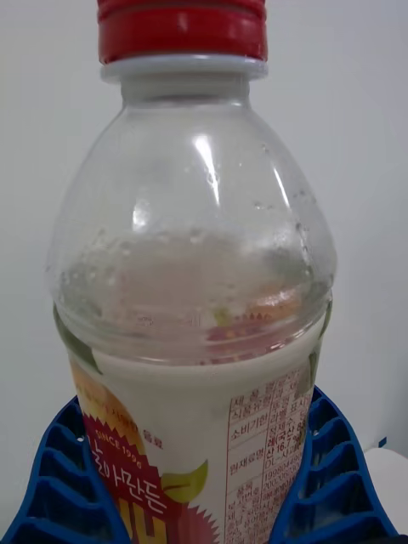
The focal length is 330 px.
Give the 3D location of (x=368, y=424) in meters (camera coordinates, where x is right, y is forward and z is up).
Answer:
(0.327, 0.653, -0.296)

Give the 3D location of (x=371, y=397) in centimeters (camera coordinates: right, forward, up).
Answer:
(32.7, 64.4, -23.9)

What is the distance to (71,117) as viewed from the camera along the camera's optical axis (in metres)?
0.287

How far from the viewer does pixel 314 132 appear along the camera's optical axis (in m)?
0.444

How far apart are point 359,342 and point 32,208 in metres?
0.554

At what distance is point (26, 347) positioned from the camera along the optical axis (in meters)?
0.298

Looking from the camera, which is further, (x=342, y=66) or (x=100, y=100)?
(x=342, y=66)

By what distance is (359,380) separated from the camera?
0.611 m

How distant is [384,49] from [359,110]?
0.091 meters

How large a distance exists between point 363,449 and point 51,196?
713 millimetres

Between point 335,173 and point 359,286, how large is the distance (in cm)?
20.0

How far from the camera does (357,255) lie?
54.4 cm

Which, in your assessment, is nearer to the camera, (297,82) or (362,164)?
(297,82)

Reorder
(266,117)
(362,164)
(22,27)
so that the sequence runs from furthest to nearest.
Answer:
1. (362,164)
2. (266,117)
3. (22,27)

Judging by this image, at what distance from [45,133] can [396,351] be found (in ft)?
2.324

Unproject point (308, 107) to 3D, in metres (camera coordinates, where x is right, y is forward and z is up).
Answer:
(0.138, 0.429, 0.216)

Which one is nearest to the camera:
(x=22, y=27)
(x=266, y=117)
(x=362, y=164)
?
(x=22, y=27)

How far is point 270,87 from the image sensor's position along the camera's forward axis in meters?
0.393

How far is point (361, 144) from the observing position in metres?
0.496

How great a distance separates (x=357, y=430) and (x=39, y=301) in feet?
2.031

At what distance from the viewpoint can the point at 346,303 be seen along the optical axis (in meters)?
0.552

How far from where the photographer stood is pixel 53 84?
27.6 cm
